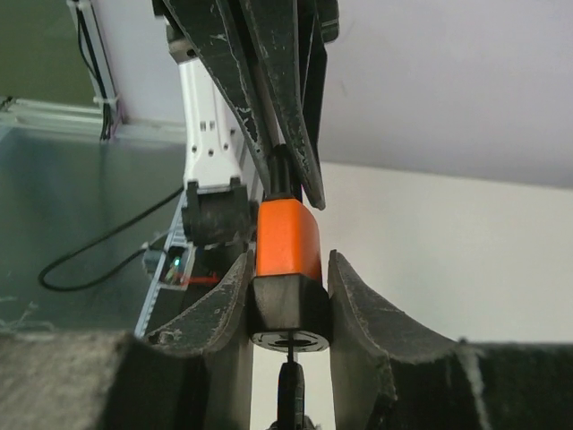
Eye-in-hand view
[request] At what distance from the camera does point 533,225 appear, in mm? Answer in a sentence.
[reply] Relative to the camera, point 533,225 sits at a depth of 649 millimetres.
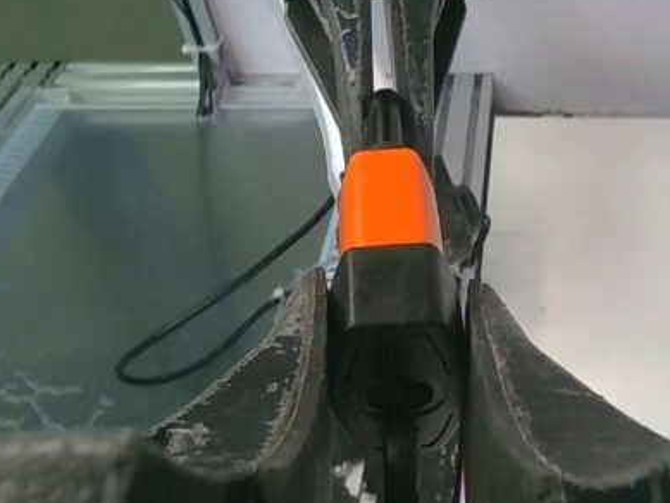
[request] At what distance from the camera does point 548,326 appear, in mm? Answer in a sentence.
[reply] Relative to the camera, point 548,326 sits at a depth of 545 millimetres.
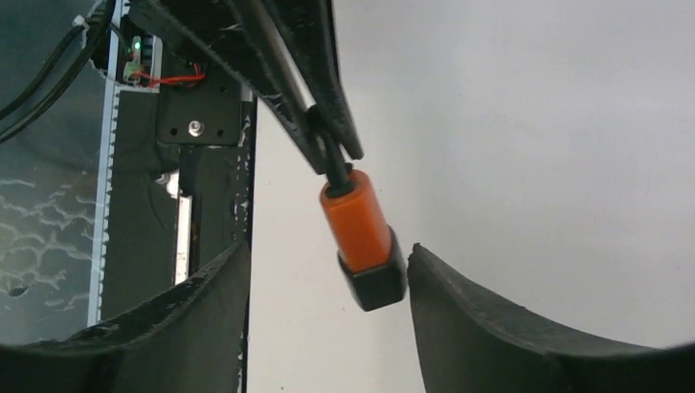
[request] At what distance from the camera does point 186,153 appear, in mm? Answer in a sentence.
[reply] Relative to the camera, point 186,153 sits at a depth of 359 millimetres.
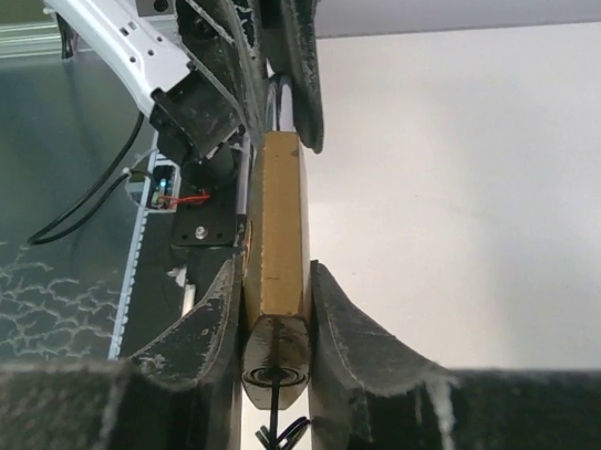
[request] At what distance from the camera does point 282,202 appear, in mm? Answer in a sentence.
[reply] Relative to the camera, point 282,202 sits at a depth of 106 millimetres.
